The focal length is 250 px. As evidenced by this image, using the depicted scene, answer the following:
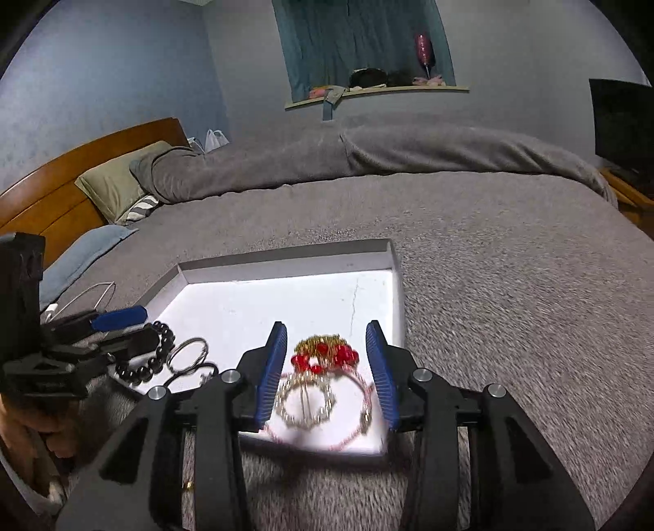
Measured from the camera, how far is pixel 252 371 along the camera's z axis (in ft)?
0.275

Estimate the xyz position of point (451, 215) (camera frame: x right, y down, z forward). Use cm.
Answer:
(18.7, -7.7, 33.1)

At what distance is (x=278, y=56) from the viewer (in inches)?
64.76

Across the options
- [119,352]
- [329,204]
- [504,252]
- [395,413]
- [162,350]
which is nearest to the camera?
[395,413]

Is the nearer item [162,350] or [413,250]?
[162,350]

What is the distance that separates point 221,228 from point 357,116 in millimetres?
933

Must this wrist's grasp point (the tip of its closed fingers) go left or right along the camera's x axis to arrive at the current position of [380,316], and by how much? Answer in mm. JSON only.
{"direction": "right", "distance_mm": 44}

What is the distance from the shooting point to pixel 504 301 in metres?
0.174

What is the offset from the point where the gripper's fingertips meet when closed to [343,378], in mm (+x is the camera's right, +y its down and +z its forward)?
(11, 38, 27)

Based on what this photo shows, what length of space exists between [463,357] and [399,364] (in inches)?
3.68

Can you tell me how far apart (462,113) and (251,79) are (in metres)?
1.922

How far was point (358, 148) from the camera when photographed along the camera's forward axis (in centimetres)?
59.5

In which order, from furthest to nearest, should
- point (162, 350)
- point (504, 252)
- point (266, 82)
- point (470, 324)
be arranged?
point (266, 82)
point (504, 252)
point (162, 350)
point (470, 324)

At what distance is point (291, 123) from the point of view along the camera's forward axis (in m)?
2.028

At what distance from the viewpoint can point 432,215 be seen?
0.342m

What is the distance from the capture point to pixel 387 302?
0.212 metres

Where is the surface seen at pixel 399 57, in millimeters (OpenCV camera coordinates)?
(773, -2169, 1832)

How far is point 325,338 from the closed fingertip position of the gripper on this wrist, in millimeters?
60

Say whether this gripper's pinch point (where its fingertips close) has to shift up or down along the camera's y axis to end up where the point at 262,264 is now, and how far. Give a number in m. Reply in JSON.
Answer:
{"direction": "up", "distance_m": 0.040}

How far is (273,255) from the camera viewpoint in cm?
27.4

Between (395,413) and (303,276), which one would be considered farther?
(303,276)

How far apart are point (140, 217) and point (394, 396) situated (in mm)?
1232

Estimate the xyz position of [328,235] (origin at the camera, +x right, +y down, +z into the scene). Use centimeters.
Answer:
(0.5, -4.6, 35.8)

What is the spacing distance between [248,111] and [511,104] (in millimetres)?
2414

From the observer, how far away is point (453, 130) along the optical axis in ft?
1.698

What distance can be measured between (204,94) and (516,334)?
2.604m

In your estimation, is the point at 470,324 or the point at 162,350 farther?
the point at 162,350
